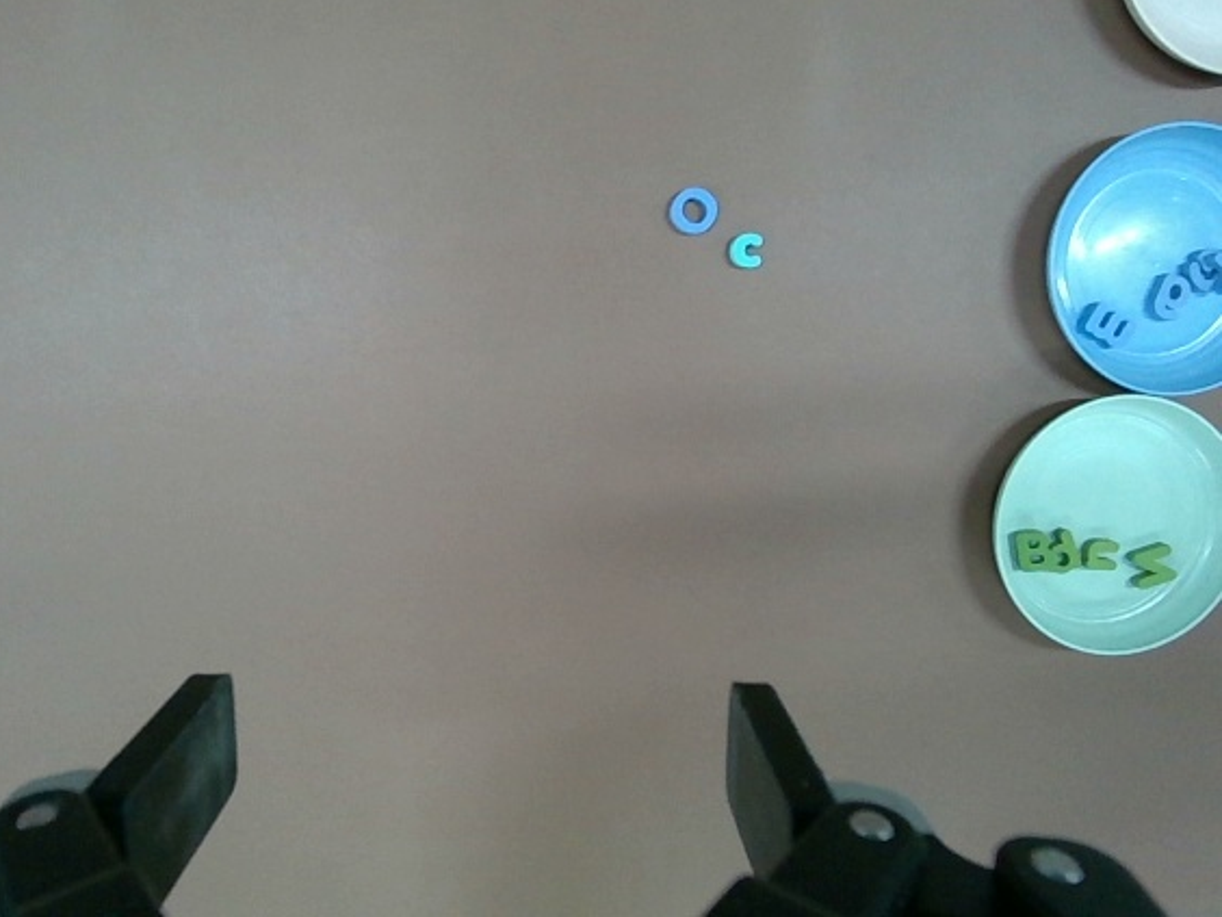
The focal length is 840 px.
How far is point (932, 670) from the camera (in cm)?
65.6
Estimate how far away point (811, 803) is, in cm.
11.5
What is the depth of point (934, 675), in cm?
65.7
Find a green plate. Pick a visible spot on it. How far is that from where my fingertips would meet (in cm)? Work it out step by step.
Where the fingertips would meet: pixel (482, 723), depth ~ 16.4 cm
Green plate: pixel (1114, 523), depth ~ 64.9 cm
Forward = object depth - fingertip depth = 64.9 - 16.4 = 48.5 cm
Right of the fingertips ~ 46.2 cm
Down from the fingertips ~ 2.9 cm
Total distance = sqrt(forward**2 + right**2 + down**2) = sqrt(48.5**2 + 46.2**2 + 2.9**2) = 67.0 cm
